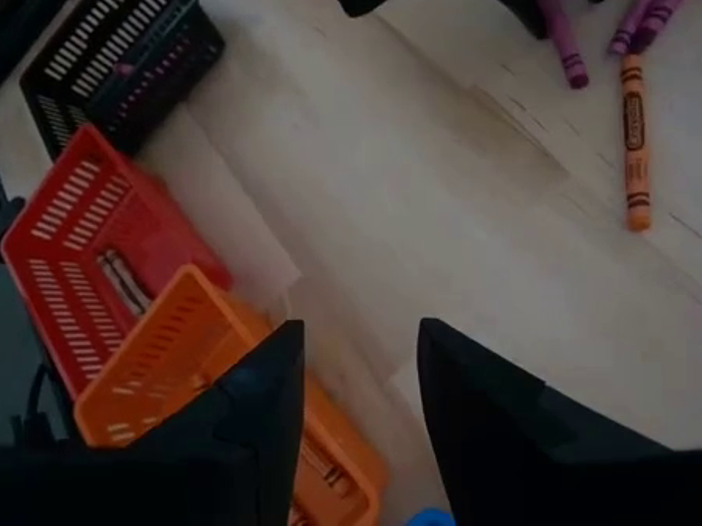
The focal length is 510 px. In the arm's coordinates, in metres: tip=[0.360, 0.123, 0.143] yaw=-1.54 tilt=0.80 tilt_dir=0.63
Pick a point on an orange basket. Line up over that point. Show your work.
Orange basket: at (198, 330)
Going straight down, the gripper lands at: (503, 365)
Error right in the image ≈ -0.162 m
Error up in the image ≈ 0.022 m
Image right, in the arm's axes = (cos(yaw), sin(yaw)) = (cos(-1.54), sin(-1.54)) = (0.031, -1.000)
Image up, in the arm's axes = (-sin(yaw), cos(yaw)) = (1.000, 0.031)
Move = error right * image right + error up * image up = -0.162 * (0.031, -1.000) + 0.022 * (1.000, 0.031) = (0.017, 0.163) m
Target = tip + move = (0.360, 0.123) + (0.017, 0.163) = (0.377, 0.286) m
Length of the move = sqrt(0.017^2 + 0.163^2) = 0.164 m
Lined up already (within 0.02 m)? 0.164 >= 0.02, so no
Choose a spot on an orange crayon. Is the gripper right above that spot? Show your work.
Orange crayon: at (632, 83)
Going straight down, the gripper lands at: (503, 365)
Error right in the image ≈ 0.070 m
Error up in the image ≈ 0.126 m
Image right, in the arm's axes = (cos(yaw), sin(yaw)) = (cos(-1.54), sin(-1.54)) = (0.031, -1.000)
Image up, in the arm's axes = (-sin(yaw), cos(yaw)) = (1.000, 0.031)
Move = error right * image right + error up * image up = 0.070 * (0.031, -1.000) + 0.126 * (1.000, 0.031) = (0.128, -0.066) m
Target = tip + move = (0.360, 0.123) + (0.128, -0.066) = (0.488, 0.057) m
Length of the move = sqrt(0.128^2 + (-0.066)^2) = 0.144 m
Lined up (within 0.02 m)? 0.144 >= 0.02, so no
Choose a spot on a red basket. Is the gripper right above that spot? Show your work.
Red basket: at (102, 206)
Going straight down, the gripper lands at: (503, 365)
Error right in the image ≈ -0.272 m
Error up in the image ≈ 0.120 m
Image right, in the arm's axes = (cos(yaw), sin(yaw)) = (cos(-1.54), sin(-1.54)) = (0.031, -1.000)
Image up, in the arm's axes = (-sin(yaw), cos(yaw)) = (1.000, 0.031)
Move = error right * image right + error up * image up = -0.272 * (0.031, -1.000) + 0.120 * (1.000, 0.031) = (0.112, 0.276) m
Target = tip + move = (0.360, 0.123) + (0.112, 0.276) = (0.472, 0.399) m
Length of the move = sqrt(0.112^2 + 0.276^2) = 0.298 m
Lined up (within 0.02 m)? 0.298 >= 0.02, so no
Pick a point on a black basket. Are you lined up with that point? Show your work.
Black basket: at (91, 72)
Going straight down, the gripper lands at: (503, 365)
Error right in the image ≈ -0.303 m
Error up in the image ≈ 0.244 m
Image right, in the arm's axes = (cos(yaw), sin(yaw)) = (cos(-1.54), sin(-1.54)) = (0.031, -1.000)
Image up, in the arm's axes = (-sin(yaw), cos(yaw)) = (1.000, 0.031)
Move = error right * image right + error up * image up = -0.303 * (0.031, -1.000) + 0.244 * (1.000, 0.031) = (0.235, 0.311) m
Target = tip + move = (0.360, 0.123) + (0.235, 0.311) = (0.595, 0.434) m
Length of the move = sqrt(0.235^2 + 0.311^2) = 0.390 m
Lined up (within 0.02 m)? 0.390 >= 0.02, so no
